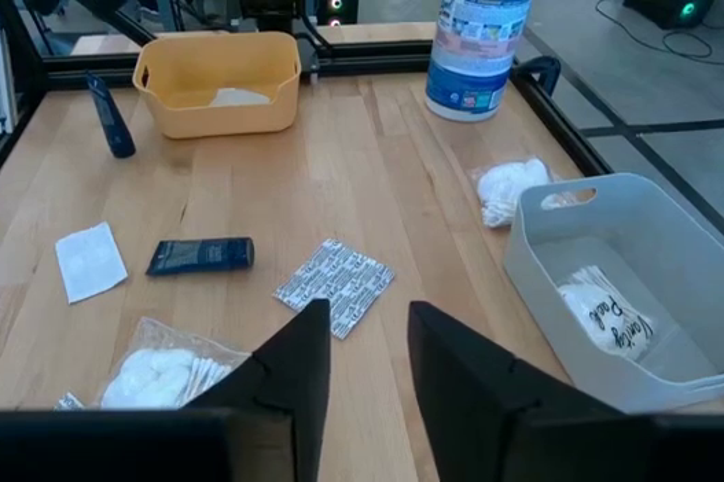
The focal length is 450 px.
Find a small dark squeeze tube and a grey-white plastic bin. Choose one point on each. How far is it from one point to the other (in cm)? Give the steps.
Small dark squeeze tube: pixel (199, 257), depth ≈ 42.7 cm
Grey-white plastic bin: pixel (671, 234), depth ≈ 39.7 cm
Gap in the image plane ≈ 43.2 cm
Depth gap = 42.7 − 39.7 = 3.0 cm
Straight-line distance = √(gap in the image plane² + depth gap²) = √(43.2² + 3.0²) = 43.3 cm
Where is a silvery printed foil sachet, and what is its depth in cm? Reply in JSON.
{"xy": [334, 283], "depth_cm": 43.0}
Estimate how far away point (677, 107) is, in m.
2.284
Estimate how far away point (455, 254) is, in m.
0.458
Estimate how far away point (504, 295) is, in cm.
42.4
